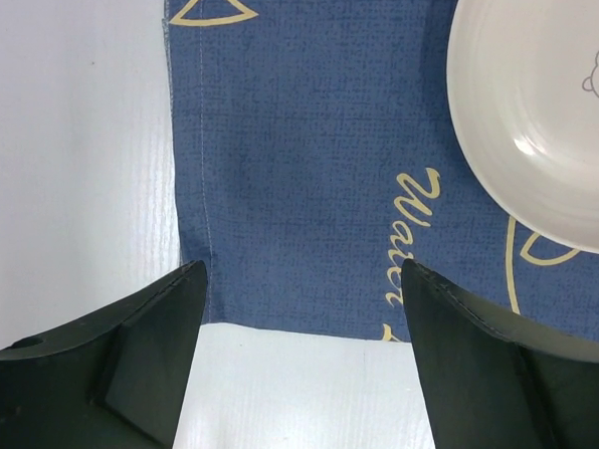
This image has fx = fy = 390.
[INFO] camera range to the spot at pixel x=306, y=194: 237 millimeters.
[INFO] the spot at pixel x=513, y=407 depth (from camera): 70 millimeters.
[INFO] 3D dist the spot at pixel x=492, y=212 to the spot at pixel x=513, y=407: 180 millimeters.
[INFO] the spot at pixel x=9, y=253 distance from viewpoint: 273 millimeters.
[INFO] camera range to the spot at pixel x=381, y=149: 226 millimeters.
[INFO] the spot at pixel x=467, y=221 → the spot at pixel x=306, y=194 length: 97 millimeters.
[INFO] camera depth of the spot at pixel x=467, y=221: 232 millimeters.
